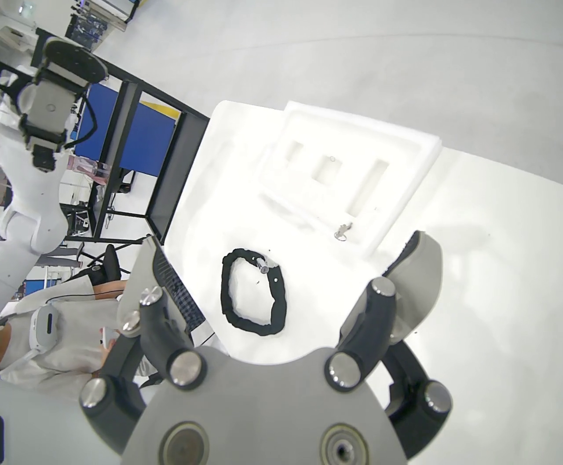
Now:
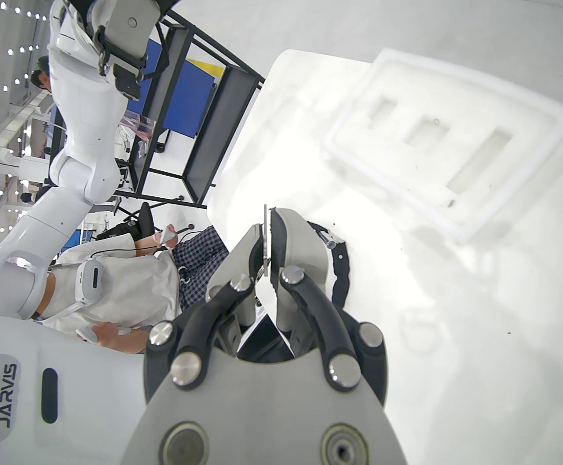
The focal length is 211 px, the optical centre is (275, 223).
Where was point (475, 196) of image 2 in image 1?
[365, 217]
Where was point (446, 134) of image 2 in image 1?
[340, 168]
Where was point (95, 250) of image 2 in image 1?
[50, 296]
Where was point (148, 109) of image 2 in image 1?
[105, 154]
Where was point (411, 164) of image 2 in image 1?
[318, 195]
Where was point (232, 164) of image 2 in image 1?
[184, 202]
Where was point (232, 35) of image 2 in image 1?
[190, 80]
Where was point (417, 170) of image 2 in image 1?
[323, 199]
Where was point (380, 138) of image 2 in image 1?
[294, 174]
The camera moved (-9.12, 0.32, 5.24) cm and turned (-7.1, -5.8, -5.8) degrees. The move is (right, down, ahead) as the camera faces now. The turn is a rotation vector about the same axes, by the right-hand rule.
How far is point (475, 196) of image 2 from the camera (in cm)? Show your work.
In image 1: (365, 217)
Lens distortion: too large to triangulate
Estimated depth ≈ 26.9 cm
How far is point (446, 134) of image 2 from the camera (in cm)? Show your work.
In image 1: (340, 168)
Lens distortion: too large to triangulate
Estimated depth ≈ 29.9 cm
